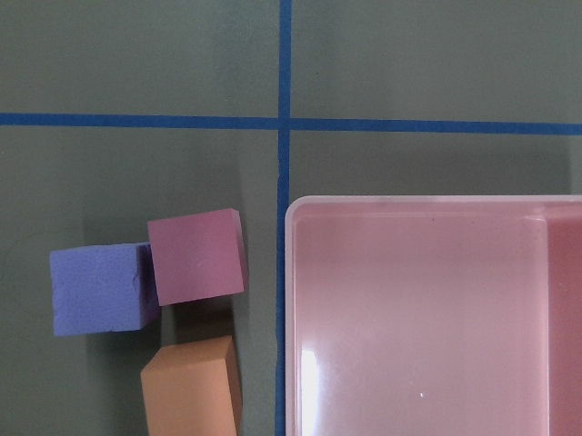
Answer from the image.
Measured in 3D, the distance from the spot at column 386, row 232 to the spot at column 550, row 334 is 167 millimetres.
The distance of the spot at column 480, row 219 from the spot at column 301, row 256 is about 157 millimetres.
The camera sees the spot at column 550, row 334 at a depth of 360 millimetres.
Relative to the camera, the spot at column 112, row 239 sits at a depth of 346 millimetres.
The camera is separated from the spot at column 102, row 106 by 346 millimetres.
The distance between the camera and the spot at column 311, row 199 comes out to 254 millimetres.
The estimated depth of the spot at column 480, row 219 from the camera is 359 millimetres.
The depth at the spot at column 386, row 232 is 355 millimetres.
